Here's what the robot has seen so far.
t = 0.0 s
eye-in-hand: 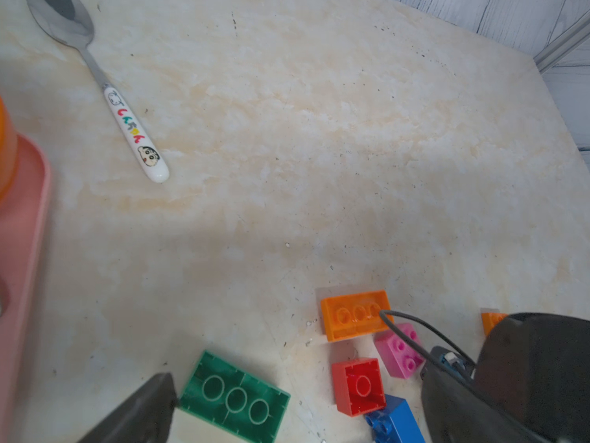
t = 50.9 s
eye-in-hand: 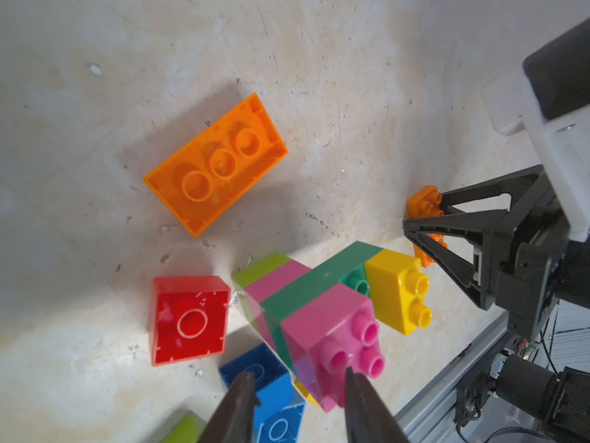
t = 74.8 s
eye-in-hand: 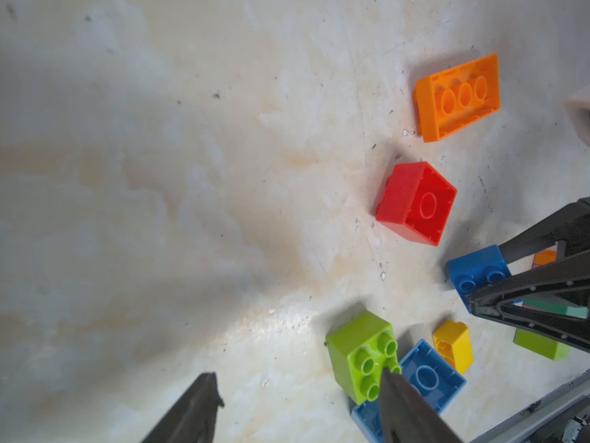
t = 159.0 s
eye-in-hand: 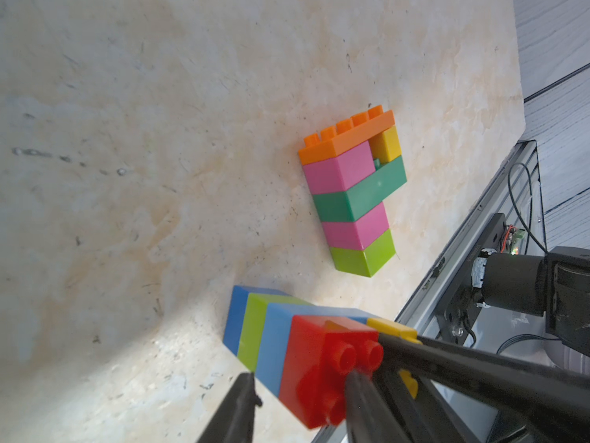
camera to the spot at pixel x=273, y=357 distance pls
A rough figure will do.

102 millimeters

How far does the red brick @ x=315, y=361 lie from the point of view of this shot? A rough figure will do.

85 millimeters

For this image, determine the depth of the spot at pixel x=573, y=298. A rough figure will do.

237 millimeters

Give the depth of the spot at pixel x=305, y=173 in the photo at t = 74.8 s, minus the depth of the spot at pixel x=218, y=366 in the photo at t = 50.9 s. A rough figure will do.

-26 millimeters

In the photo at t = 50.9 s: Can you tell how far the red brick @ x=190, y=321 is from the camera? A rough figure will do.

117 millimeters

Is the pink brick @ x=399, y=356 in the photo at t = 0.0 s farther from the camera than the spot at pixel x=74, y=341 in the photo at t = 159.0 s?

yes

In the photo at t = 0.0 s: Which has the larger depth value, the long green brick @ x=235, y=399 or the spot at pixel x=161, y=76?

the spot at pixel x=161, y=76

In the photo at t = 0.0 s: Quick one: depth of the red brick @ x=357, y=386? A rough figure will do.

195 millimeters

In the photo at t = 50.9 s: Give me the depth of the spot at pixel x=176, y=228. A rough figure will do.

128 millimeters

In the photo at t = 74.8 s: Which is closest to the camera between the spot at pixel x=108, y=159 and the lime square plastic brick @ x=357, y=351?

the spot at pixel x=108, y=159

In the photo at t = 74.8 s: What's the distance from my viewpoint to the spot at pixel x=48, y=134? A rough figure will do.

81 millimeters

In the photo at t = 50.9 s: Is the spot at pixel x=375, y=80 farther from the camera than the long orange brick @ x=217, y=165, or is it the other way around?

the spot at pixel x=375, y=80

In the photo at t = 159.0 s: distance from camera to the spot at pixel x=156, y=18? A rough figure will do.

118 millimeters

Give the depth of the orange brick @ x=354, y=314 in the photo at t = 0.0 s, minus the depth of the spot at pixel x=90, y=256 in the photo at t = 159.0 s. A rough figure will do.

107 millimeters

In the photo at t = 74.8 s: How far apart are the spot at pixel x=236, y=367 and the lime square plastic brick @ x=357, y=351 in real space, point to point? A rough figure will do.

59 millimeters

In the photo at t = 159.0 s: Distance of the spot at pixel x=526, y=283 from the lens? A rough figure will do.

276 millimeters

